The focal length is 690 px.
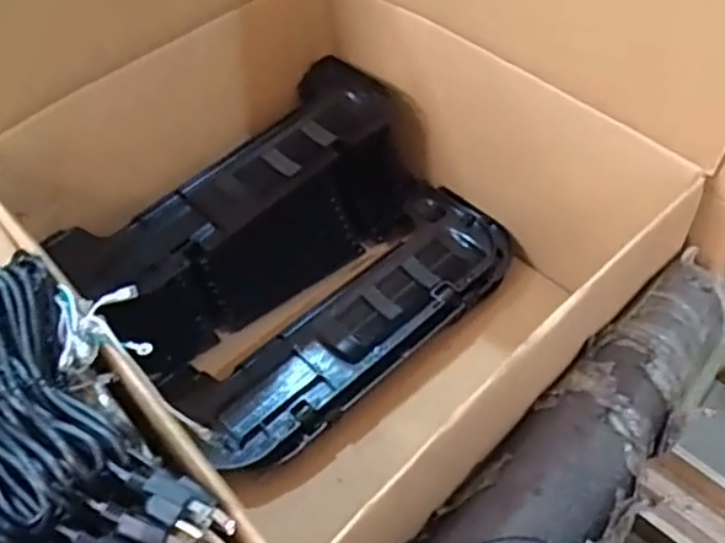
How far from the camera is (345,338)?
869mm

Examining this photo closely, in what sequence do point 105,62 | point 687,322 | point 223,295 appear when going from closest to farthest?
point 687,322 < point 105,62 < point 223,295

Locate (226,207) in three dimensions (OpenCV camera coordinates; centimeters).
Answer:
(-16.7, -8.0, 85.3)

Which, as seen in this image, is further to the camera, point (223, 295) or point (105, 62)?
point (223, 295)

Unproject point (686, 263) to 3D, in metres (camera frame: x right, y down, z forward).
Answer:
(0.342, -0.008, 0.730)

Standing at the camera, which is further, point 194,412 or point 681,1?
point 194,412

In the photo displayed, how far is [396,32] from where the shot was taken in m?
0.92

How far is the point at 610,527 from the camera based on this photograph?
0.57 m

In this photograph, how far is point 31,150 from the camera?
77.5cm

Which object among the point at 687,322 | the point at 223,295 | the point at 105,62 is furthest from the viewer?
the point at 223,295

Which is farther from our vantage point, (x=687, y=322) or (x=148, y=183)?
(x=148, y=183)

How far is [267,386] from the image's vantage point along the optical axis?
0.84 meters

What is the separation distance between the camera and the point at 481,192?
0.97 metres

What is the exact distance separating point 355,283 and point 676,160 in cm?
41.6

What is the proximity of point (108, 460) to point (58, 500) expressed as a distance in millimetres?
42

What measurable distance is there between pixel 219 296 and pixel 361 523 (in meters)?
0.44

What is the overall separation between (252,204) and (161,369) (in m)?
0.23

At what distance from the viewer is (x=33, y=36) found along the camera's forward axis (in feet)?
2.28

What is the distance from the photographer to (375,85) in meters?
0.97

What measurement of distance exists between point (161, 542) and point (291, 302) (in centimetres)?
48.0

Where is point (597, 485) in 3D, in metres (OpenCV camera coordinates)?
(0.200, 0.182, 0.588)

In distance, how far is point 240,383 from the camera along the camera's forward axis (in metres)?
0.84

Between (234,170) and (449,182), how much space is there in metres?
0.31
